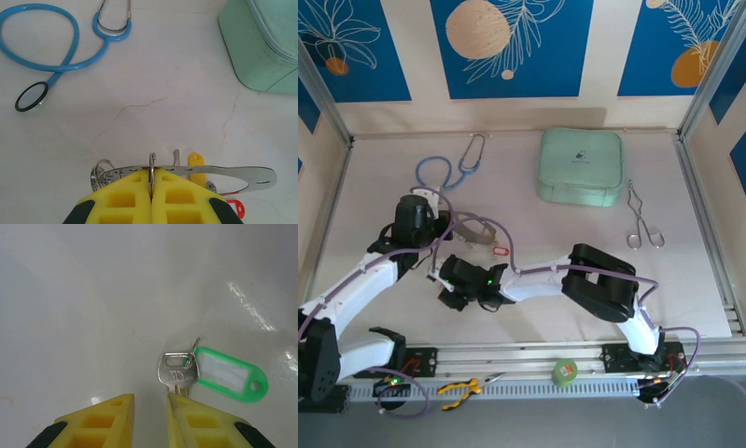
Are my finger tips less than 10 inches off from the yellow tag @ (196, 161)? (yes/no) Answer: yes
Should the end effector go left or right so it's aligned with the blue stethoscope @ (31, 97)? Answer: left
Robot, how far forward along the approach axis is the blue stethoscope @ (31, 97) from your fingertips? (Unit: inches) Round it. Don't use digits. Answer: six inches
